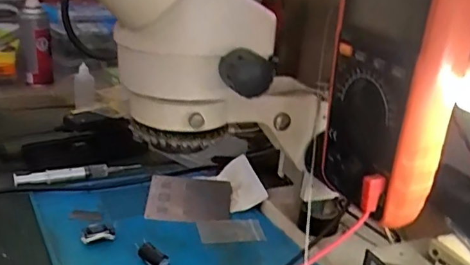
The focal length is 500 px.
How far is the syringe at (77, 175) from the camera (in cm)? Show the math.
Opposite edges: (13, 181), (140, 167)
Real span ≈ 17.0 cm
Span in pixels = √((140 − 13)² + (181 − 167)²) = 128 px
Distance from the camera = focal length × real span ÷ span in pixels = 500 × 17.0 ÷ 128 = 66.4 cm
